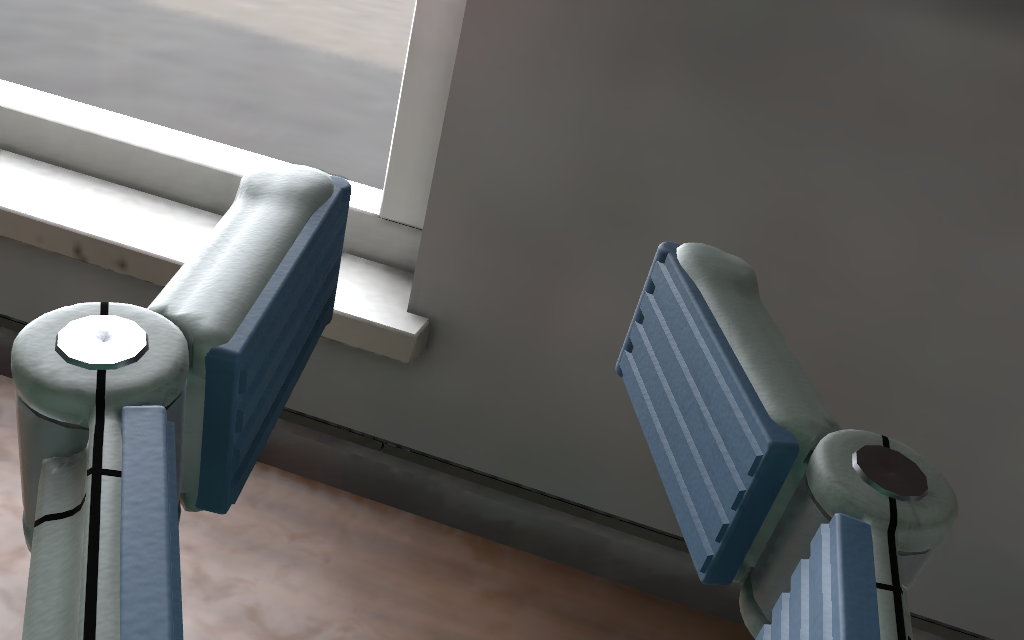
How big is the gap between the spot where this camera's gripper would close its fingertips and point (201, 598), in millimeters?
519

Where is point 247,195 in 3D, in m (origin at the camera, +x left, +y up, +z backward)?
(0.032, 0.015, -0.117)

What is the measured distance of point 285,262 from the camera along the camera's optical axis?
4.20 inches

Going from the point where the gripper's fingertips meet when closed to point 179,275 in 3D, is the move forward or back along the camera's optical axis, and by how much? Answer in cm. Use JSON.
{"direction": "back", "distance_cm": 2.6}

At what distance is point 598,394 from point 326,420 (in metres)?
0.227

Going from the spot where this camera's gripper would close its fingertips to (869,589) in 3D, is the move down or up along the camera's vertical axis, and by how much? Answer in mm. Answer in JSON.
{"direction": "down", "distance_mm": 24}

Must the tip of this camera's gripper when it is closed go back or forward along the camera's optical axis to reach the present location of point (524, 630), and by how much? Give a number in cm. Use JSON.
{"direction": "forward", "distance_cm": 49.2}

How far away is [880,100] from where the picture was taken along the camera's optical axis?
604mm

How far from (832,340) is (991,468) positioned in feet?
0.468

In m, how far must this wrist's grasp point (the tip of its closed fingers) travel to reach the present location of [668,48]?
0.536

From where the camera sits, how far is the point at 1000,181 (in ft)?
1.980

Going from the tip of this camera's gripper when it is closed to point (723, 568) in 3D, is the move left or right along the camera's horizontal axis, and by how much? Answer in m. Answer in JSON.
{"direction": "right", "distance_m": 0.027}

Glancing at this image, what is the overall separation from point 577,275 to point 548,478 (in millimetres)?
169

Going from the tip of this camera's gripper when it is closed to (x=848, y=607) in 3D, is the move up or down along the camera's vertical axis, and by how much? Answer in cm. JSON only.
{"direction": "down", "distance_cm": 2.5}

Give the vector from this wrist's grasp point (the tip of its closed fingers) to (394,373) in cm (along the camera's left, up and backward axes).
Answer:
(8.9, -4.2, -62.7)

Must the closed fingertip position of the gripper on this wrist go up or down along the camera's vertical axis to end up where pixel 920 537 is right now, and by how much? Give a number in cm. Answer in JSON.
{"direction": "down", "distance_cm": 2.1}

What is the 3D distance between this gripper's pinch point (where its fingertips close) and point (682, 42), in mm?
536

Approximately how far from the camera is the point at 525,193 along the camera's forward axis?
0.679 m

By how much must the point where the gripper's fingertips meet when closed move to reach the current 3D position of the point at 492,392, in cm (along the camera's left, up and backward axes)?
(1.2, -5.6, -61.3)

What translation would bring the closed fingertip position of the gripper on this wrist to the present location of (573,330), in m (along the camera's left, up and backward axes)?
(-0.048, -0.008, -0.579)
